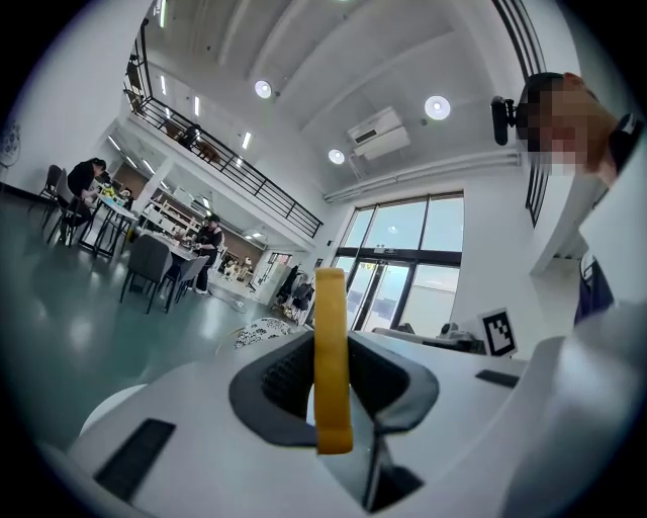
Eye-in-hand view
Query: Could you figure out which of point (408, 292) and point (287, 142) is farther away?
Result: point (287, 142)
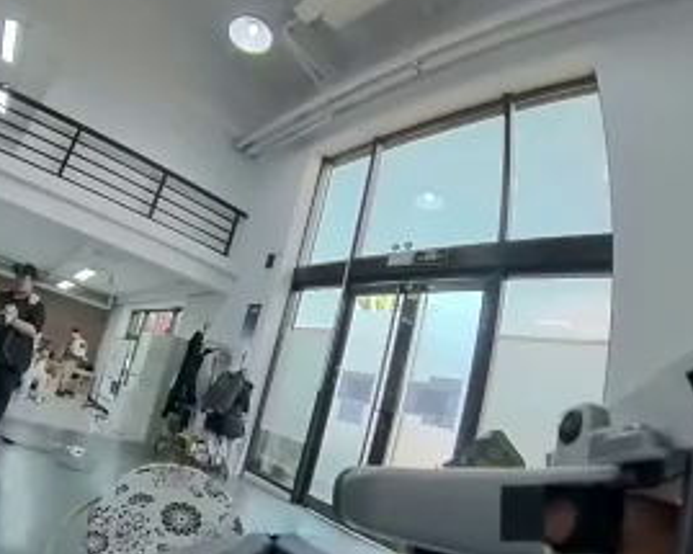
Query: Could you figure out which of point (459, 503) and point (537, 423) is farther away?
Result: point (537, 423)
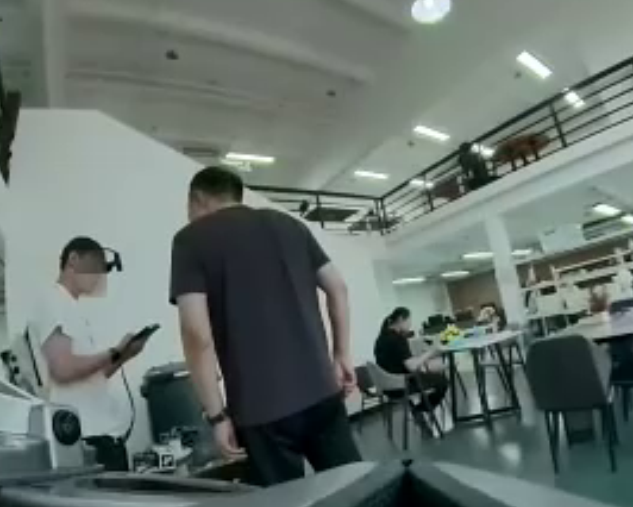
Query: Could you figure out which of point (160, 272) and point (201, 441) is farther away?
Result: point (160, 272)
